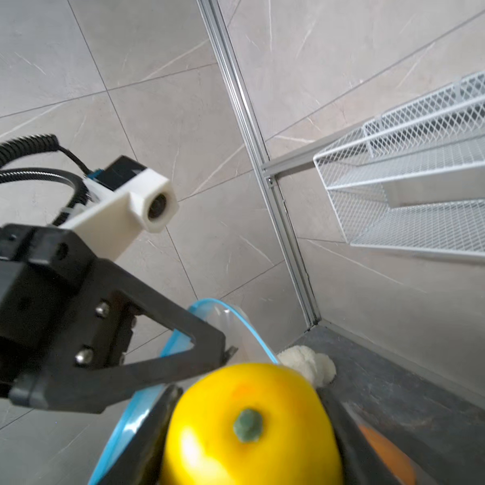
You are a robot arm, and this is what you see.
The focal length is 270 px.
How far the fingers are from the mango? [cm]
Answer:
3.2 cm
